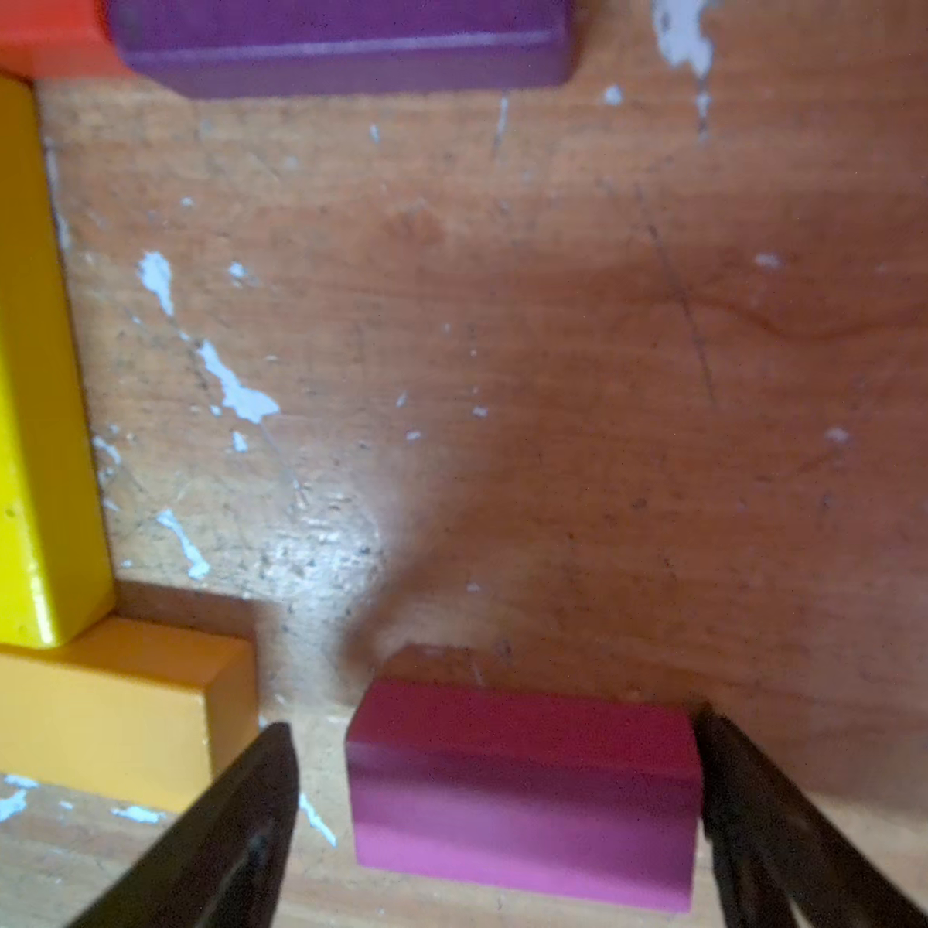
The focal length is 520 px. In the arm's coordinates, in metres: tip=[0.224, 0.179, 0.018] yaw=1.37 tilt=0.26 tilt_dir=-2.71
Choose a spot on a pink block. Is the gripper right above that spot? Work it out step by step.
Pink block: pixel (519, 789)
Going straight down, the gripper lands at: (502, 750)
Error right in the picture: about 0.004 m
Error up in the picture: about 0.001 m
Picture right, in the arm's axes = (cos(yaw), sin(yaw)) = (cos(1.37), sin(1.37)) = (0.199, 0.980)
Picture up, in the arm's axes = (-sin(yaw), cos(yaw)) = (-0.980, 0.199)
Move = error right * picture right + error up * picture up = 0.004 * (0.199, 0.980) + 0.001 * (-0.980, 0.199) = (0.000, 0.004) m
Goal = tip + move = (0.224, 0.179) + (0.000, 0.004) = (0.224, 0.183) m
Length of the move = sqrt(0.000^2 + 0.004^2) = 0.004 m
Lined up (within 0.02 m)? 0.004 < 0.02, so yes
